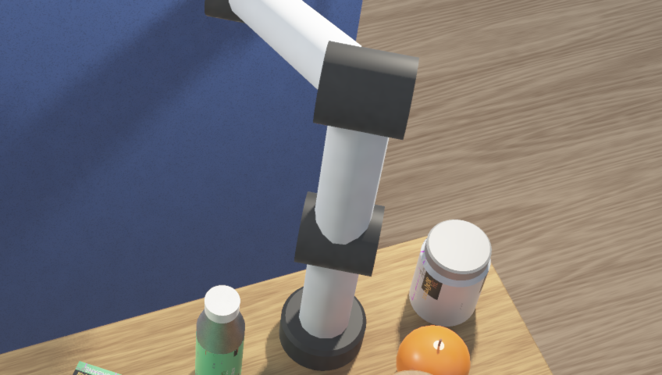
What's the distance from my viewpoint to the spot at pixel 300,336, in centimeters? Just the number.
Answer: 115.2
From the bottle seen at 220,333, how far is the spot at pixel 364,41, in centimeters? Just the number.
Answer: 129.3
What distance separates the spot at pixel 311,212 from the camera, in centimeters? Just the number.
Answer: 103.3
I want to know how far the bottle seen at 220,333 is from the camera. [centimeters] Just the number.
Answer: 106.1
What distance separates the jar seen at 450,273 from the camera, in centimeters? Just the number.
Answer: 114.1
